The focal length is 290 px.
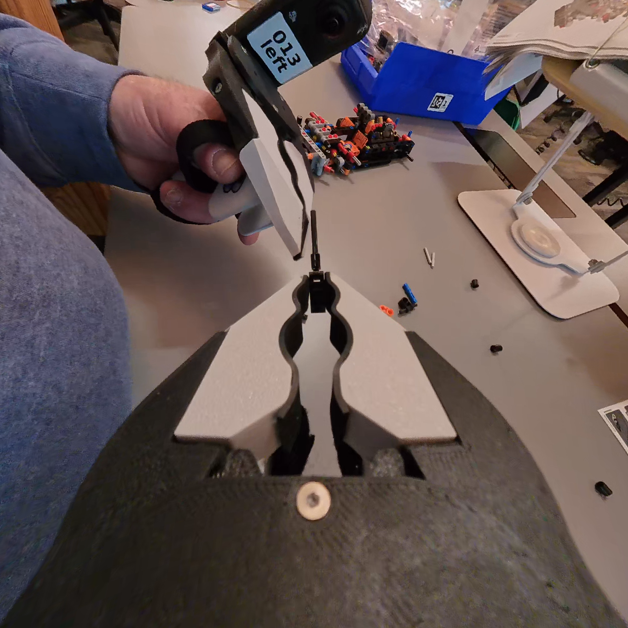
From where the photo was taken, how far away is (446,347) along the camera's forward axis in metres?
0.28

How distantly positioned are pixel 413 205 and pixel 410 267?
11.7cm

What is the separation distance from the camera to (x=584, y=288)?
0.38m

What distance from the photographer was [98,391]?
0.16 metres

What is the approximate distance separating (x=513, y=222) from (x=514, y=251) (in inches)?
2.28

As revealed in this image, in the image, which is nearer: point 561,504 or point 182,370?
point 182,370

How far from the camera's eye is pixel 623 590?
212mm

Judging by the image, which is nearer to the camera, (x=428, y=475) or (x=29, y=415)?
(x=428, y=475)

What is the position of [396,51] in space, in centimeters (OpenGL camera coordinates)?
(12.4, 39.8, -41.4)

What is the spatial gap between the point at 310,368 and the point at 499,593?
201 millimetres

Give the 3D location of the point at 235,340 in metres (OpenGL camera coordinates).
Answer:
(-0.025, -0.008, -0.091)

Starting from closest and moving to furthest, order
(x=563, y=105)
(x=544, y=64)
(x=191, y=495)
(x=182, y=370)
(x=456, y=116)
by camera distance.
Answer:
(x=191, y=495), (x=182, y=370), (x=544, y=64), (x=456, y=116), (x=563, y=105)

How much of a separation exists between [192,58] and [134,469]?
0.61 meters

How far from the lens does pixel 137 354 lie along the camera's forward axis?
0.701ft

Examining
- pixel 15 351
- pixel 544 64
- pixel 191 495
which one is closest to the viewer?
pixel 191 495

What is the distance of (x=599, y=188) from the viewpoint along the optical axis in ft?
5.06

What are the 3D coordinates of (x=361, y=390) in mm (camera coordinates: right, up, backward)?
(12, -20, -75)

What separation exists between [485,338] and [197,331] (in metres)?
0.28

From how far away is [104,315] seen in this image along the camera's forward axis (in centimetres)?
17.9

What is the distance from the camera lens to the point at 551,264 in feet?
1.25

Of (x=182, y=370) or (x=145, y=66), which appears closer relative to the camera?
(x=182, y=370)

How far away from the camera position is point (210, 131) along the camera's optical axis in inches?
6.58

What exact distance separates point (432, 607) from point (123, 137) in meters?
0.28
